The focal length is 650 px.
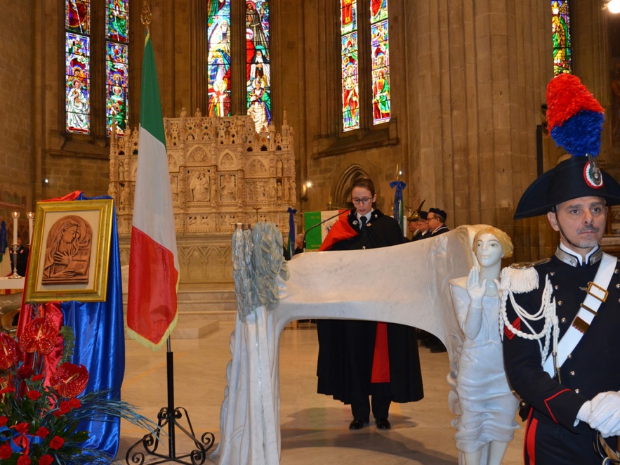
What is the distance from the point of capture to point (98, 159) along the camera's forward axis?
18.3 meters

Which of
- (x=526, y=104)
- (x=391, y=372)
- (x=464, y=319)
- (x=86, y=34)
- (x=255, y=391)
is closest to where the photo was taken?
(x=464, y=319)

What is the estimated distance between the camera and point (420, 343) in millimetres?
8352

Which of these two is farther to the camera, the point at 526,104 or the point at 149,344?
the point at 526,104

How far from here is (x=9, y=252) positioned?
1277 centimetres

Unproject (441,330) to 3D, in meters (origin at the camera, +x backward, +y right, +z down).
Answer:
(-3.01, 0.61, 0.45)

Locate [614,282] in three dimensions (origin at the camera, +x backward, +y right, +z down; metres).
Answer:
(-1.77, 0.83, 0.13)

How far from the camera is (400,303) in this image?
124 inches

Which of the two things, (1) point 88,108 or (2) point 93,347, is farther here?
(1) point 88,108

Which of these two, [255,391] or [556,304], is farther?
[255,391]

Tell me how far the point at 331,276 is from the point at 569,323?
1.70 metres

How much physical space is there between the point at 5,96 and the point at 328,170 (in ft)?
27.1

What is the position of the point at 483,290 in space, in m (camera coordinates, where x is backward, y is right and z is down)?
(-2.47, 0.66, 0.22)

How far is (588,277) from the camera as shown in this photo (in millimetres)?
1796

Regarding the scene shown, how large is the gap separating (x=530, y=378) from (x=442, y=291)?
4.06 ft

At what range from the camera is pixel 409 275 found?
3.19m

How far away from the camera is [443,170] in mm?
10578

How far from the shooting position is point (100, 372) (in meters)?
3.68

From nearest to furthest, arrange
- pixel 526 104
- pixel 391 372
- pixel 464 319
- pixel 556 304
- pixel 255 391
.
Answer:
pixel 556 304 → pixel 464 319 → pixel 255 391 → pixel 391 372 → pixel 526 104

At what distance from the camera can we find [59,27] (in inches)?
703

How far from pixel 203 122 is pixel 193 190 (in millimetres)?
1349

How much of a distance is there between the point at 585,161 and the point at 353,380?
260 centimetres

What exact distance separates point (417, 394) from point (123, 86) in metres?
17.3
